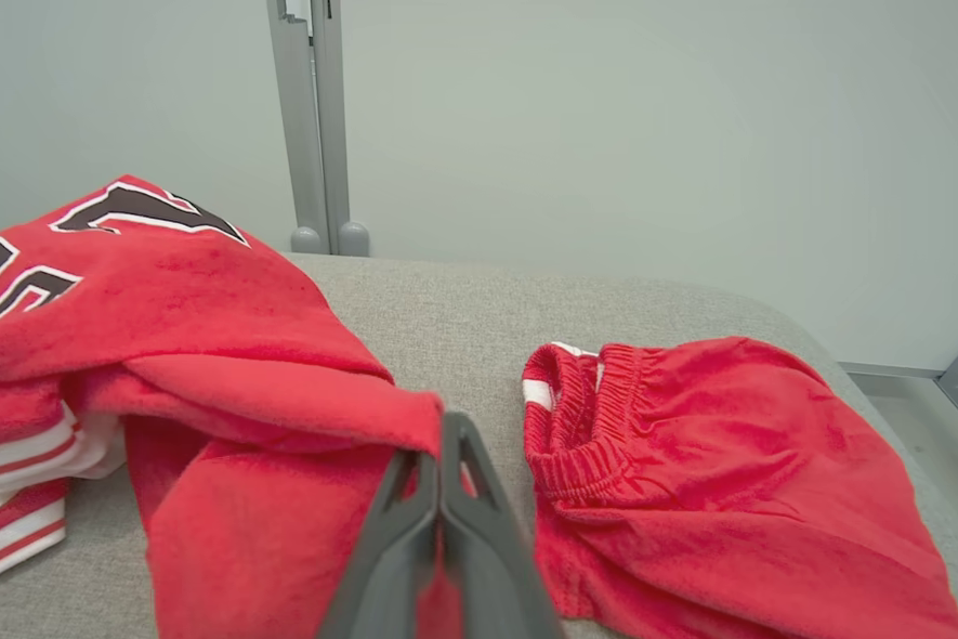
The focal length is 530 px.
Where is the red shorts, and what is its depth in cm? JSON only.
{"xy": [735, 453], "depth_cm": 20.9}
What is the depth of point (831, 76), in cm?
52.8
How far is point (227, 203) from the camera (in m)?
0.664
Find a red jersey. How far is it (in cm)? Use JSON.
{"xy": [159, 326], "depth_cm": 17.3}
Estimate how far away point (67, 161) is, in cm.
64.1
